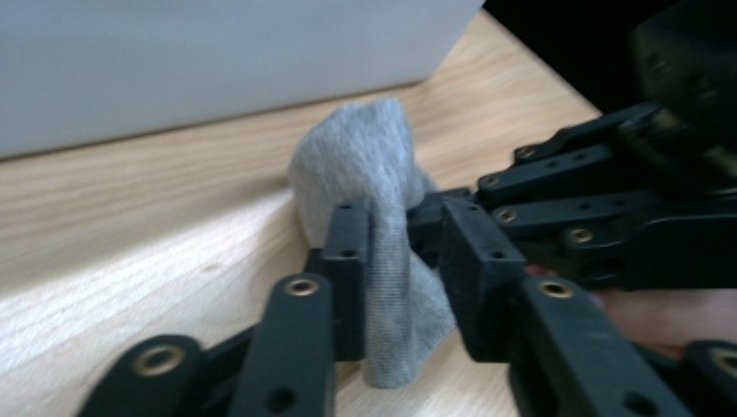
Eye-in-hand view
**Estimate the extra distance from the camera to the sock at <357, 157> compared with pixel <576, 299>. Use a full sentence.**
Subtracting the depth of pixel <576, 299> from that of the sock at <357, 157> gives 3.1 centimeters.

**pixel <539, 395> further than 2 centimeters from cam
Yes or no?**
yes

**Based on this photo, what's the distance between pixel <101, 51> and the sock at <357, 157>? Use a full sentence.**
The actual distance between pixel <101, 51> and the sock at <357, 157> is close to 7.8 centimeters.

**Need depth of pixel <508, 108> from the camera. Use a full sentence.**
The range from the camera to pixel <508, 108> is 31.1 centimeters.

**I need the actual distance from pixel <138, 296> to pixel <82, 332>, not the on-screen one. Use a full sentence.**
The distance from pixel <138, 296> to pixel <82, 332> is 1.5 centimeters.

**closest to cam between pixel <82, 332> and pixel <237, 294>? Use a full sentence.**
Depth-wise, of pixel <82, 332> and pixel <237, 294>, the nearer is pixel <82, 332>.

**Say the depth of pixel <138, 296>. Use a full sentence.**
Pixel <138, 296> lies at roughly 10.9 centimeters from the camera.

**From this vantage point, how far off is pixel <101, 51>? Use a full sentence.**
Pixel <101, 51> appears at a camera distance of 10.4 centimeters.

